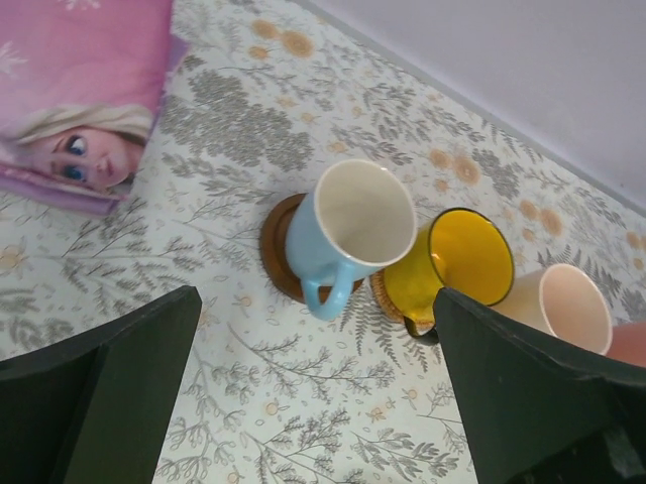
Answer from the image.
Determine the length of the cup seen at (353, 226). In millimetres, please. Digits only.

110

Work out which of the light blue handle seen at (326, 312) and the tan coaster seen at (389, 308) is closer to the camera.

light blue handle

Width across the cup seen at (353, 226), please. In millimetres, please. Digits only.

70

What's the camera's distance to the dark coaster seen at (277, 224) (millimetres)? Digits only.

358

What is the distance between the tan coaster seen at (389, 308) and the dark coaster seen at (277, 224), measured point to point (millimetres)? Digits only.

133

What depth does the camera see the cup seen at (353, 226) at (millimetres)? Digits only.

350

